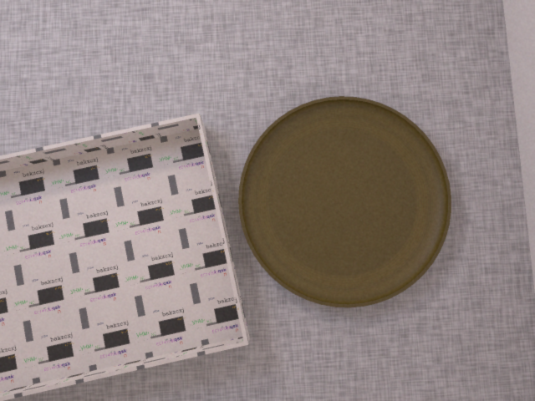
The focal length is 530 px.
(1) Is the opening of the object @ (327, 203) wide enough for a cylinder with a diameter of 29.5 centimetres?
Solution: no
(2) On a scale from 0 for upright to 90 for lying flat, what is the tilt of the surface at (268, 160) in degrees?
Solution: ~73°
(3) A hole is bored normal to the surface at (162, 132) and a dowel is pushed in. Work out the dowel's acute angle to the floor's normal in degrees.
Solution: ~89°
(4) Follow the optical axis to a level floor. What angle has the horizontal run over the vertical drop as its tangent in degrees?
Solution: ~7°
